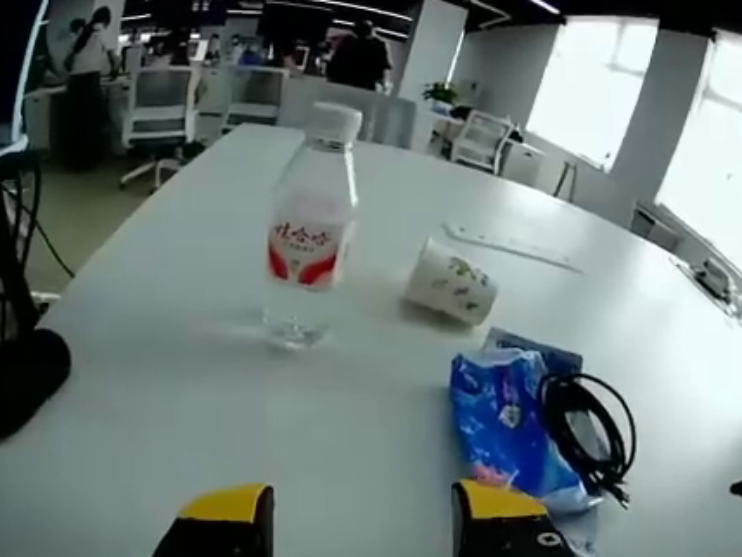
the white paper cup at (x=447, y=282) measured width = 0.054 m
